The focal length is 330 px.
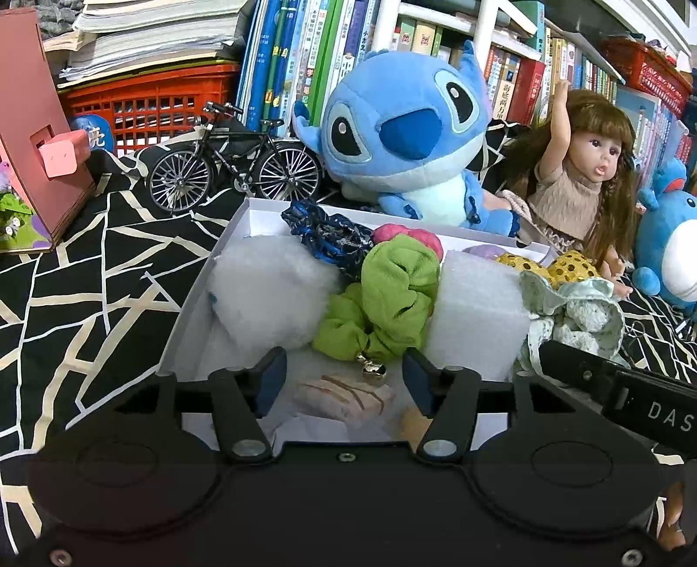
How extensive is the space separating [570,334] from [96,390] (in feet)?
0.835

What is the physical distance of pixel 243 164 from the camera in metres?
0.300

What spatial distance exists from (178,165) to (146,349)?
18.4cm

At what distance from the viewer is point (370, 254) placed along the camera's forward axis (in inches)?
6.43

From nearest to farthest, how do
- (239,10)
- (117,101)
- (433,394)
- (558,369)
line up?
1. (433,394)
2. (558,369)
3. (239,10)
4. (117,101)

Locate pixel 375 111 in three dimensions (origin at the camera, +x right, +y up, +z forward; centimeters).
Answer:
(2.1, 12.0, 21.8)

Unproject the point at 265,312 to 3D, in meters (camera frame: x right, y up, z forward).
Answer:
(-0.041, -0.019, 0.160)

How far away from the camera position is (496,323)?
15.2 centimetres

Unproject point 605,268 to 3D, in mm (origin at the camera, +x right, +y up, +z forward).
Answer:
(328, 8, 316)

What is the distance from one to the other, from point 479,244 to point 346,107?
6.51 inches

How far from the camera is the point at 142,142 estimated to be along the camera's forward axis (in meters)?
0.287

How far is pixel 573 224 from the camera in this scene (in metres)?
0.325

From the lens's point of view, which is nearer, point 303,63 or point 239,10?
point 239,10

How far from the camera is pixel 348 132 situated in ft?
0.781

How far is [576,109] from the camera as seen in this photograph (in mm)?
259

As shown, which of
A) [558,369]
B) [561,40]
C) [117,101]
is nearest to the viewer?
[558,369]

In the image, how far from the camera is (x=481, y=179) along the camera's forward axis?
0.392 metres

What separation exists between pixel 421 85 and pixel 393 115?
0.035 m

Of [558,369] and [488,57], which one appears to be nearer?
[558,369]

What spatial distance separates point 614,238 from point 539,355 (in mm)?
294

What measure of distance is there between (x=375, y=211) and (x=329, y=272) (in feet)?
0.379

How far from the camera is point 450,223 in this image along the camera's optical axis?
0.933ft

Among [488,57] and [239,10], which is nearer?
[239,10]
